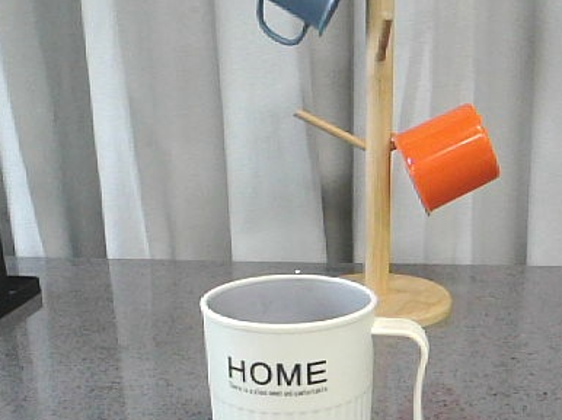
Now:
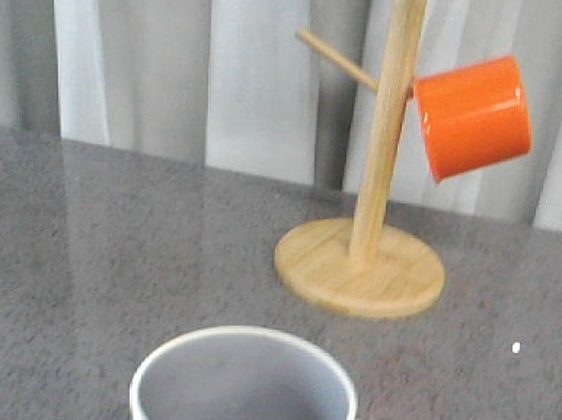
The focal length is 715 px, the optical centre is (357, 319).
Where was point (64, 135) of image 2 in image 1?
[111, 257]
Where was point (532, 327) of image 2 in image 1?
[535, 322]
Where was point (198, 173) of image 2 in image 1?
[228, 266]
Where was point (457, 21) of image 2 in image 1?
[425, 102]
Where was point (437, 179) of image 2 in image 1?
[428, 211]
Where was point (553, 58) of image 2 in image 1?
[511, 122]
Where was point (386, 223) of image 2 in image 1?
[395, 277]
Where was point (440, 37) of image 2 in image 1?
[413, 117]
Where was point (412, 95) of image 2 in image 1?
[395, 147]
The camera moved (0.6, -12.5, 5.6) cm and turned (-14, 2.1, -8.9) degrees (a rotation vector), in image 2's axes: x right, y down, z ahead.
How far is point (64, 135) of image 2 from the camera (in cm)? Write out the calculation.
Match in image 1: (111, 257)
Lens distortion: small
Corrected for the turn = (111, 257) rotated by (14, -2.1, 8.9) degrees = (93, 28)
Shift in y = 28 - 135 = -107 px
Pixels from centre = 28 - 319 = -291 px
Depth = (focal length * move down - pixels from centre * move ahead) / shift = (715 * (-12.5) - (-291) * 5.6) / (-107) = (-8937.5 - (-1629.6)) / (-107) = -7307.9 / (-107) = 68.3 cm
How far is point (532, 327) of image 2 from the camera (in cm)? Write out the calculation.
Match in image 1: (535, 322)
Lens distortion: small
Corrected for the turn = (535, 322) rotated by (14, -2.1, 8.9) degrees = (522, 172)
Shift in y = 172 - 327 = -155 px
Pixels from centre = 172 - 319 = -147 px
Depth = (focal length * move down - pixels from centre * move ahead) / shift = (715 * (-12.5) - (-147) * 5.6) / (-155) = (-8937.5 - (-823.2)) / (-155) = -8114.3 / (-155) = 52.4 cm
